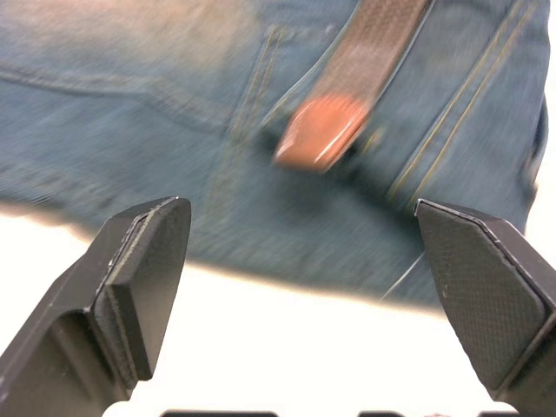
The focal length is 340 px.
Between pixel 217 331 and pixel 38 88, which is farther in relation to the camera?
pixel 38 88

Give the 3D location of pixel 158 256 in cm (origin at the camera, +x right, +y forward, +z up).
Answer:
(-2.4, 7.0, -1.0)

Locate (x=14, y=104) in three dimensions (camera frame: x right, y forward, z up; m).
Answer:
(-0.183, 0.234, 0.071)

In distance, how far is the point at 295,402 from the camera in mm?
157

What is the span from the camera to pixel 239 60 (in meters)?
0.234

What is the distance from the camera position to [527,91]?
0.200m

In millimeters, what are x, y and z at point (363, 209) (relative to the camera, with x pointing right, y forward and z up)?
(46, 187, -1)

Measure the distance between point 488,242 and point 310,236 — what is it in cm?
12.4

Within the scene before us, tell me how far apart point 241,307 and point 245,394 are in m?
0.041

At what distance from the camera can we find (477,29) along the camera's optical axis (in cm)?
21.0

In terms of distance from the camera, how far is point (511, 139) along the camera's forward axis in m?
0.192

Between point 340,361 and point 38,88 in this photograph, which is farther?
point 38,88

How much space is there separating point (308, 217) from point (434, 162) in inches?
2.87

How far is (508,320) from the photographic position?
0.063m

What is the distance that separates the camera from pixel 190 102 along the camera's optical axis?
227mm

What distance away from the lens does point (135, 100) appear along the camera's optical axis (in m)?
0.229

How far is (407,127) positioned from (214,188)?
0.113 m

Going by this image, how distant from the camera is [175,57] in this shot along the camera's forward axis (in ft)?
0.790

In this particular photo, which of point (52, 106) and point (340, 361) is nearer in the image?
point (340, 361)

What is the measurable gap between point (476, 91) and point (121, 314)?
21.7 centimetres

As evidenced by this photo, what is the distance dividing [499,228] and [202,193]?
15.7 cm
